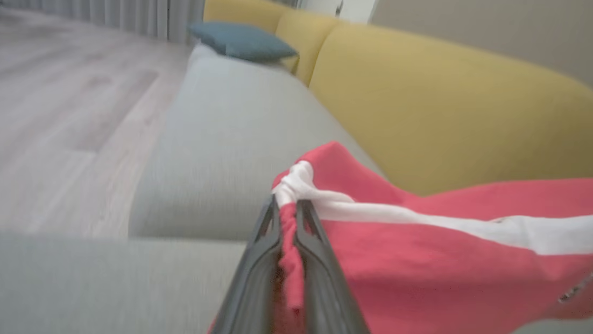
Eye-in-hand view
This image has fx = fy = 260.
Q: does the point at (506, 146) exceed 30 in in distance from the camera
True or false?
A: false
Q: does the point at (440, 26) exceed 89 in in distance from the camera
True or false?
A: false
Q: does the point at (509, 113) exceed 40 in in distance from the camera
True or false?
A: false
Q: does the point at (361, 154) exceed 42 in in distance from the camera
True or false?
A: false
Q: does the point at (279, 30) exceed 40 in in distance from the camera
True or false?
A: true
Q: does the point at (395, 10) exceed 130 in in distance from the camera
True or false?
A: false
